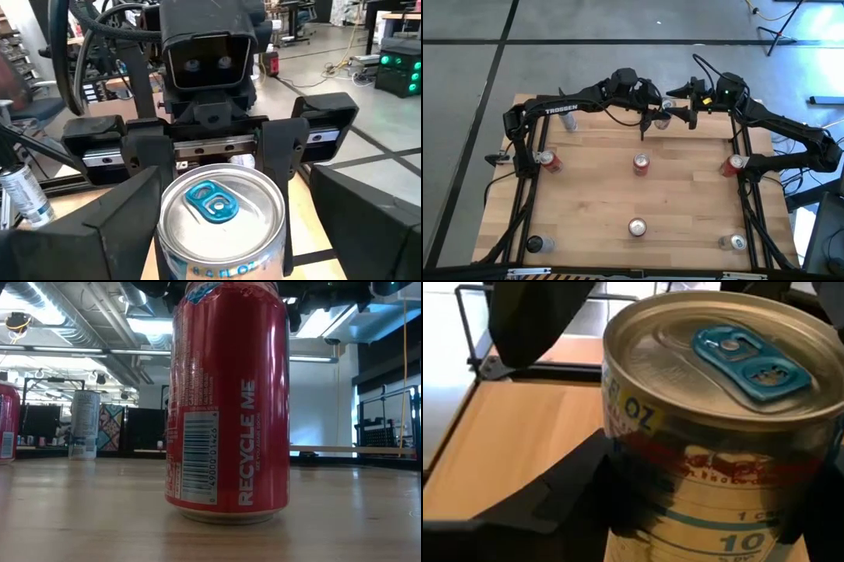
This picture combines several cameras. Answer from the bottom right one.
Is the silver beverage can at pixel (733, 396) less than 2 centimeters away from the gripper tips or not? Reply YES or NO.
NO.
